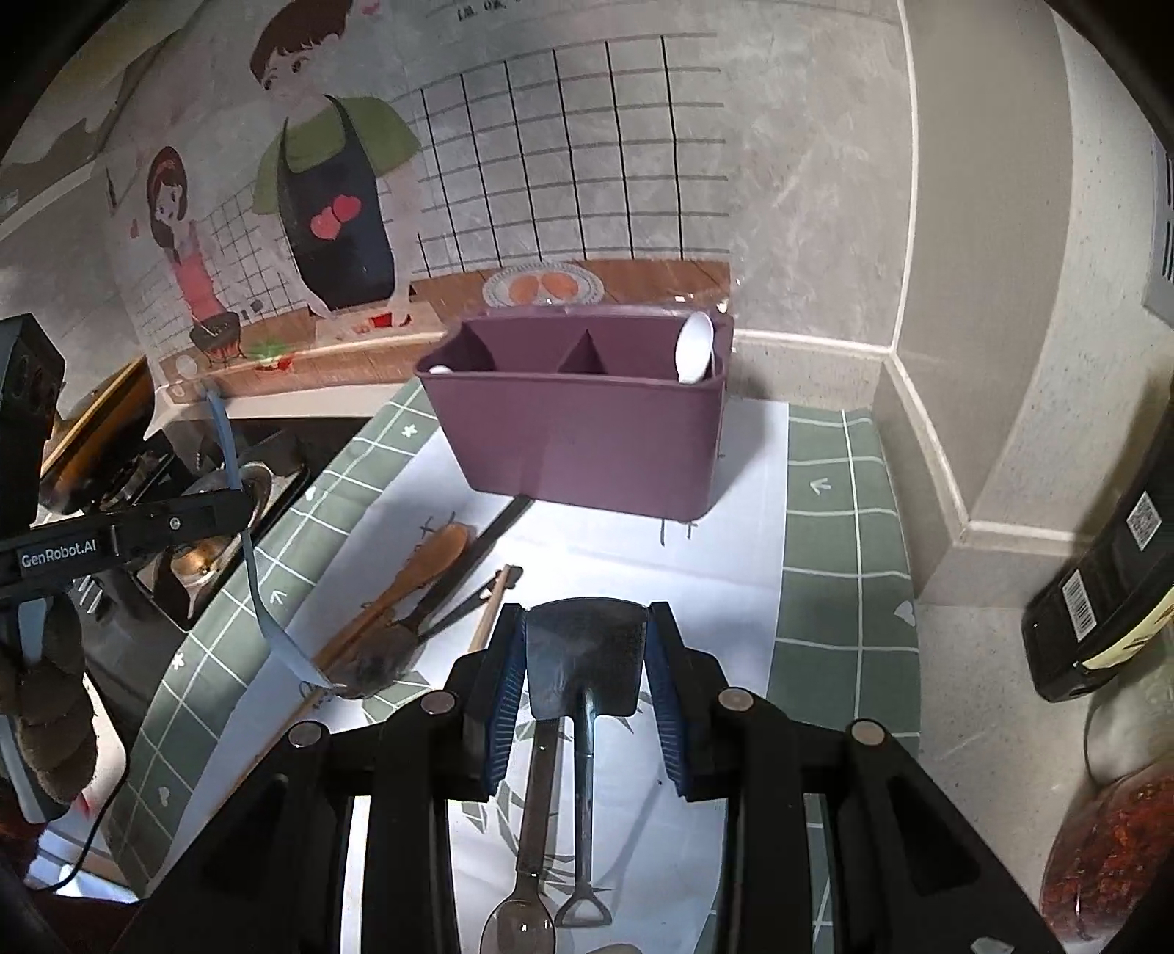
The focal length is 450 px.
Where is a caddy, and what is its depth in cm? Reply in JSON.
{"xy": [580, 434], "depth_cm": 25.2}
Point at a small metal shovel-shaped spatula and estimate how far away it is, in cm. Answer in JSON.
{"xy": [588, 654], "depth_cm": 11.8}
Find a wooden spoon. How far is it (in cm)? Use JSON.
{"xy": [419, 573], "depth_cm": 27.5}
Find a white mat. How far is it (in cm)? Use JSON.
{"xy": [632, 558], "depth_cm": 26.8}
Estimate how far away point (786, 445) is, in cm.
31.7
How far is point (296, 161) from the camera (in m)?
0.308
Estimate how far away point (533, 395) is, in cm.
24.2
